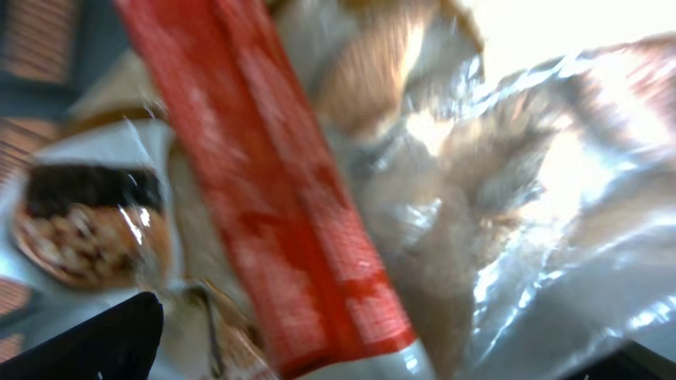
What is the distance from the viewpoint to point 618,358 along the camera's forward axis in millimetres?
63

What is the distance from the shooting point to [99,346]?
70 millimetres

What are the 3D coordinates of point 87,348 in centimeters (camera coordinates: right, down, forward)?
(-5.0, 3.1, 6.7)

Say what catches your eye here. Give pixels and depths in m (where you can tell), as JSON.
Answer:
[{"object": "blurred red-and-white pack", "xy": [275, 211]}, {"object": "packet picturing nuts", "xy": [85, 221], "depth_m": 0.106}, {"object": "clear bag", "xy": [528, 201]}]

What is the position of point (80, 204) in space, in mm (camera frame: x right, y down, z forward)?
(-80, 4, 106)

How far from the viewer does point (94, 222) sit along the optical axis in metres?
0.106

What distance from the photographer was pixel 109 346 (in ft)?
0.240

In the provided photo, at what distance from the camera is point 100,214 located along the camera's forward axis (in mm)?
106

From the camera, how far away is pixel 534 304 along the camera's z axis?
10.9 centimetres

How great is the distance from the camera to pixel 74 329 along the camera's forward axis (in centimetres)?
7.0

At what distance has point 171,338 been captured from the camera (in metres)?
0.109
